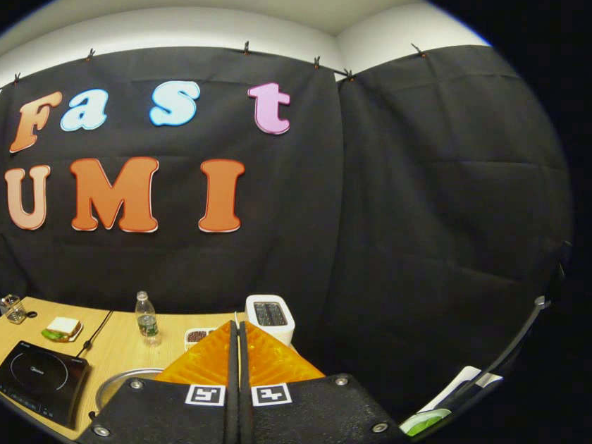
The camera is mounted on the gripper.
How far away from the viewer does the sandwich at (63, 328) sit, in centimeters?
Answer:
32.7 cm
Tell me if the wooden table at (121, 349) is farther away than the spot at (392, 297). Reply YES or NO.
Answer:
NO
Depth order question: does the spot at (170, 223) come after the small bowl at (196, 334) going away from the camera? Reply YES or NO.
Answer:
YES
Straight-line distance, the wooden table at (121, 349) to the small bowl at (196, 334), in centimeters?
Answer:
25.4 cm
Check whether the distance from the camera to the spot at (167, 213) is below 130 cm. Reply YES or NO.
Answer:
YES
